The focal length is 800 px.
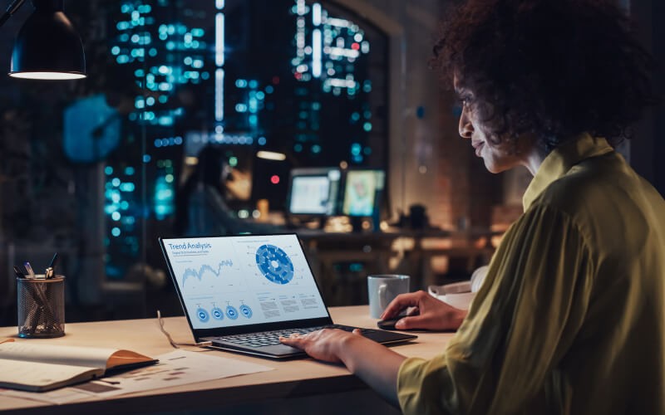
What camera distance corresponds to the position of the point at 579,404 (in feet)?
3.68

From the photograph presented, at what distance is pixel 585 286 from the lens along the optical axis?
1.10 metres

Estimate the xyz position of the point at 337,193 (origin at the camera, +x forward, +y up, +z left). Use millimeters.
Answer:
(6344, 109, -43)

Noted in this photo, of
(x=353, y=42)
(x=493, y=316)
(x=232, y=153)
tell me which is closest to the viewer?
(x=493, y=316)

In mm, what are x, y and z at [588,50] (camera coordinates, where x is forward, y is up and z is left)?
(1148, 226, -367)

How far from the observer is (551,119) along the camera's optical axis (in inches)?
46.7

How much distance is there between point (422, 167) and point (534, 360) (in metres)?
6.95

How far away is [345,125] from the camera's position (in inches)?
303

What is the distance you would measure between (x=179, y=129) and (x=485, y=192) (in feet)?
11.9

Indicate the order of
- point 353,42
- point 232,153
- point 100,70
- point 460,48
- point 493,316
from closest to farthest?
point 493,316 → point 460,48 → point 100,70 → point 232,153 → point 353,42

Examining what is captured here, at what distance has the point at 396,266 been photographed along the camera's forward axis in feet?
22.7

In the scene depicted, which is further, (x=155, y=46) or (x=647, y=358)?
(x=155, y=46)

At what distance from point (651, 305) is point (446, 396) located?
1.11 feet

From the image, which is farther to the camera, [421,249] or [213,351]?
[421,249]

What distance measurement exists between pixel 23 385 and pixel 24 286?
487 mm

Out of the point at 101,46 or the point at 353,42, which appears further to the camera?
the point at 353,42

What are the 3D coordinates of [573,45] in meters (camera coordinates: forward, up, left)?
(1.14, 0.23, -0.34)

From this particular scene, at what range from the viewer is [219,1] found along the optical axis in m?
6.36

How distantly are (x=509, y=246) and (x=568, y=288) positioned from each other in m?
0.10

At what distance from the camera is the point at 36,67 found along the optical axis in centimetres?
168

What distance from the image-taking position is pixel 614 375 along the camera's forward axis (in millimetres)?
1137

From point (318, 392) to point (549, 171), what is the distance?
1.65 feet

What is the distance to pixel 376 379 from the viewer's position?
123 centimetres
